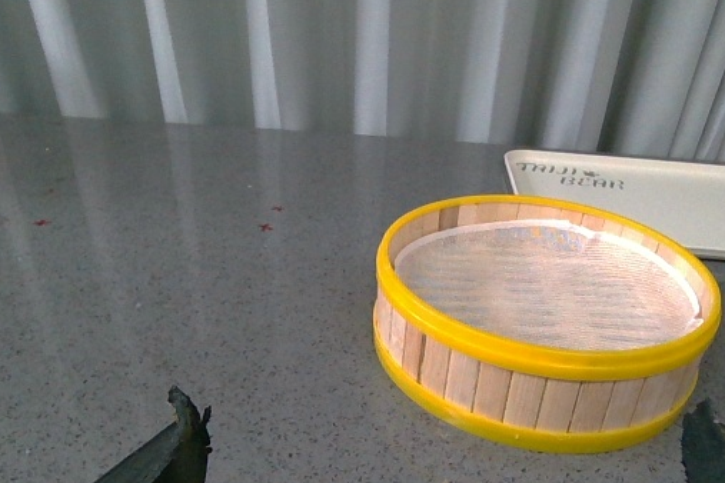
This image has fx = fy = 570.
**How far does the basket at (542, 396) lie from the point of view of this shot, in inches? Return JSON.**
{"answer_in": 11.7}

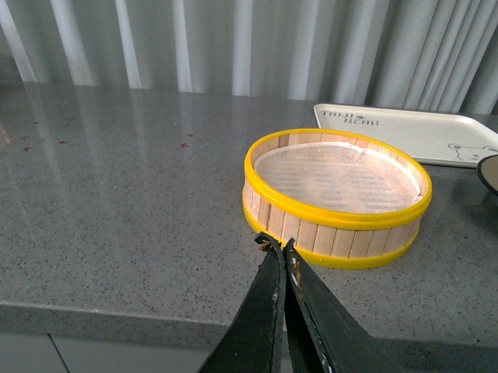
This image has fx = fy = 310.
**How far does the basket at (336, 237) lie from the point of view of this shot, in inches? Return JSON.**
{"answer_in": 11.7}

